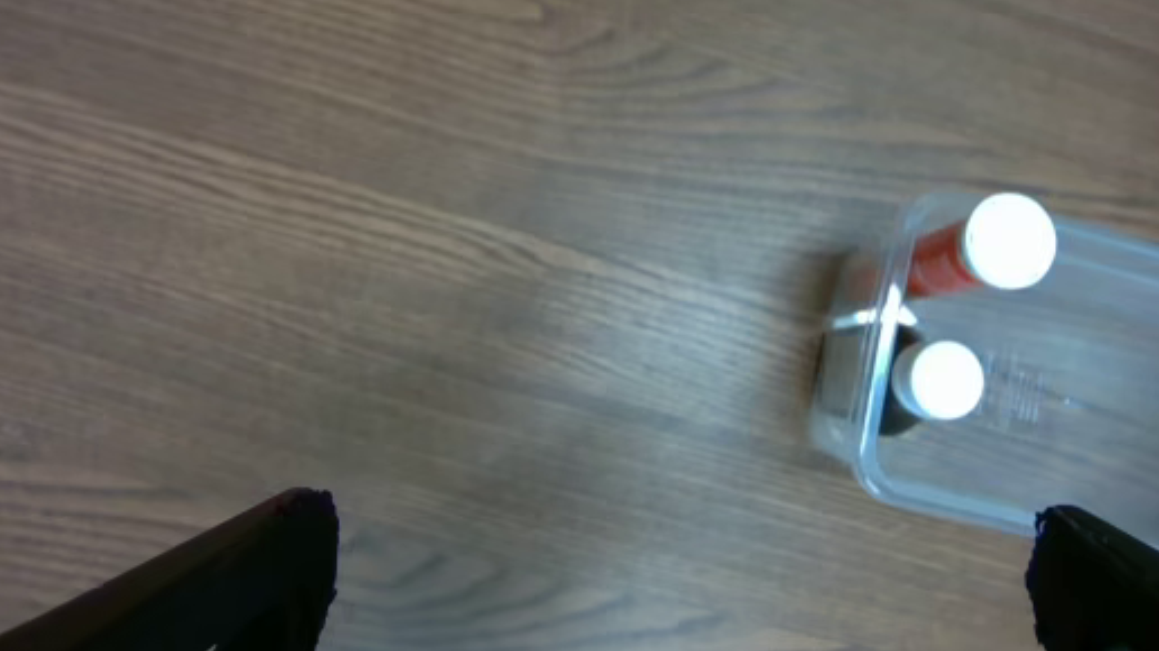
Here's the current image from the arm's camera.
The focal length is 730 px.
A grasp on the white cap at (935, 367) requires a jaw opening of about 3 cm.
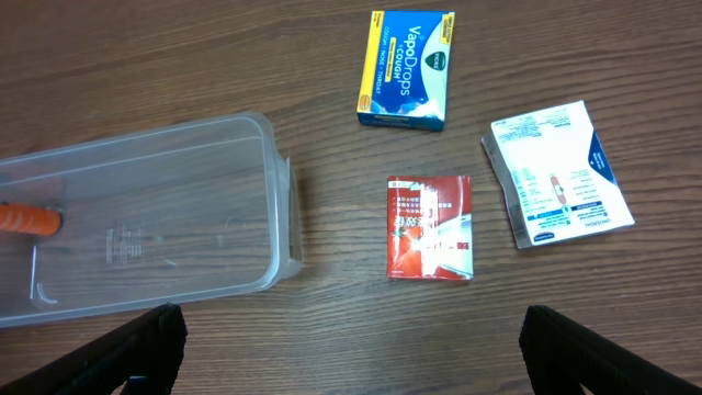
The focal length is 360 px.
A grasp on the red packet requires a jaw opening of about 7 cm.
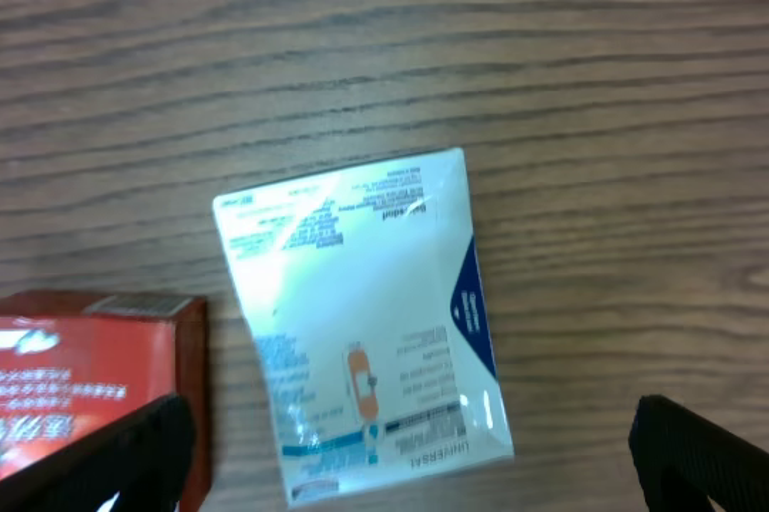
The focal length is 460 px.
A grasp on the white box at (351, 249) requires a jaw opening of about 7 cm.
